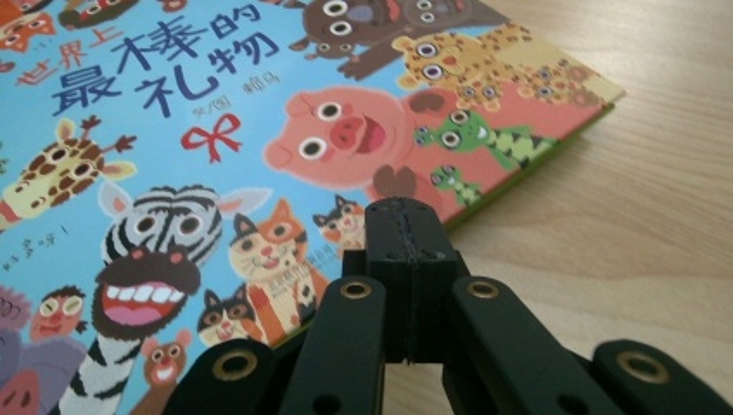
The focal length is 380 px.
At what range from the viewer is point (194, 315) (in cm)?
10.8

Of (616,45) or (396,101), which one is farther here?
(616,45)

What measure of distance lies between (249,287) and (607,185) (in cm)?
13.1

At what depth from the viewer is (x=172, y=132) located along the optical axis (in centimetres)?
14.6

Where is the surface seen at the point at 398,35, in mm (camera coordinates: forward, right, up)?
(162, 14, 74)

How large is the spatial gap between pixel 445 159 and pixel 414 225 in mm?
52

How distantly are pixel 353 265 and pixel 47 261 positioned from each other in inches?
4.25

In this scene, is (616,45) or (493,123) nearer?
(493,123)

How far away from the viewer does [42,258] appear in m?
0.122

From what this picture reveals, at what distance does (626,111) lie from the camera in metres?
0.155

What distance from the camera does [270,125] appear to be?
0.143 metres

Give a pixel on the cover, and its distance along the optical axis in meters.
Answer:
(258, 130), 0.142 meters

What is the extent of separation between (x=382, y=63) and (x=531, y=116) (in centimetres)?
6.2

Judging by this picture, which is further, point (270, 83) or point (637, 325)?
point (270, 83)

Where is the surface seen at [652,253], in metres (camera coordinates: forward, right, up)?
(0.125, 0.096, -0.015)

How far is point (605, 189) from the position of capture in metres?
0.138

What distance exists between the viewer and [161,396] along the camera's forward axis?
98 millimetres

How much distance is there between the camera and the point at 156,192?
13.2 cm
